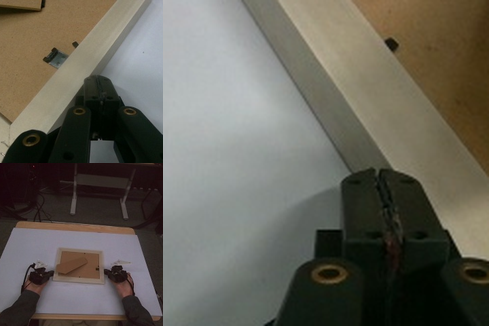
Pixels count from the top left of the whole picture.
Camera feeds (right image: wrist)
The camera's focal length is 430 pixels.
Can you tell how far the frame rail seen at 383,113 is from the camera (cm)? 12 cm
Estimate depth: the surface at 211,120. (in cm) 15 cm
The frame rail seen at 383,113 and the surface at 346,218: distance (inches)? 2 in
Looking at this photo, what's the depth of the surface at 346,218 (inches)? 3 in
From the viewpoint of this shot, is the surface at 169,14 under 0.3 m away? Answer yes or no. yes
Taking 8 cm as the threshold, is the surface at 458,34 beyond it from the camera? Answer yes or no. yes
